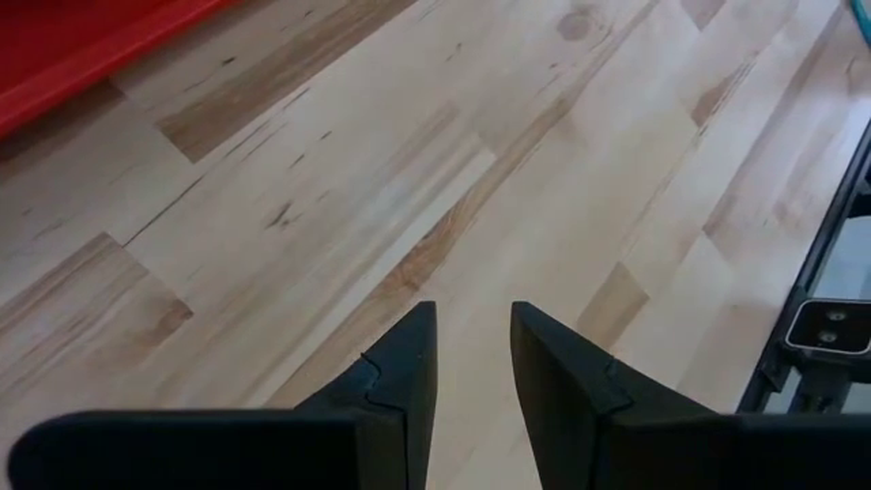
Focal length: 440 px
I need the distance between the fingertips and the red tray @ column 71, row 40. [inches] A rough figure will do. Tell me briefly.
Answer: The red tray is 7 inches away.
